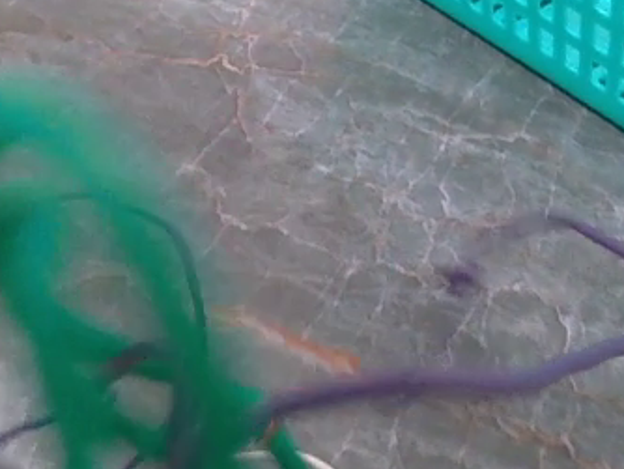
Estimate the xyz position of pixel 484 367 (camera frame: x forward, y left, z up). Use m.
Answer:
(0.168, -0.041, -0.031)

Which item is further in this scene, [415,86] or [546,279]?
[415,86]

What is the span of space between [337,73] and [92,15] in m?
0.097

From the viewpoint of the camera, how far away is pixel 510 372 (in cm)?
16.6

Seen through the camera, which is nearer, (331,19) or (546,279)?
(546,279)

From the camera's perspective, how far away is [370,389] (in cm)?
16.4

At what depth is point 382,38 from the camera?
0.857 feet

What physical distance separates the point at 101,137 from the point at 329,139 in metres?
0.069

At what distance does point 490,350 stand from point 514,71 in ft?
0.366

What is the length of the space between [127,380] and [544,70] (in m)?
0.154

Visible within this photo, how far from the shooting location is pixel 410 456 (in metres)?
0.156

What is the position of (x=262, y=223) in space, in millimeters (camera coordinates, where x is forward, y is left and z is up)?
(207, 13, 3)

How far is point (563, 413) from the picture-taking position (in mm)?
157

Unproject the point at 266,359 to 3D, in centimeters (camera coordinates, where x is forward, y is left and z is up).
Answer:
(17.7, 1.1, -3.0)

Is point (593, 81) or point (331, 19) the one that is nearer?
point (593, 81)

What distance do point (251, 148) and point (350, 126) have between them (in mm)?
31

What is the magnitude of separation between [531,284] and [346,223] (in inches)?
2.11

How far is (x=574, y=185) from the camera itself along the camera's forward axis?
20.5 centimetres

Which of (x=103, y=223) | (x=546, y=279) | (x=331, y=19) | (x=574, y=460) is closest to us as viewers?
(x=574, y=460)

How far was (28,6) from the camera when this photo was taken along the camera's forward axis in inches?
11.49

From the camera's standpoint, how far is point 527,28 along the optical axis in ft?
0.728

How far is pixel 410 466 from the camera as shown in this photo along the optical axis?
0.154m

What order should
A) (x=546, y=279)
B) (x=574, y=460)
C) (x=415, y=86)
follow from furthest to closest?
(x=415, y=86)
(x=546, y=279)
(x=574, y=460)
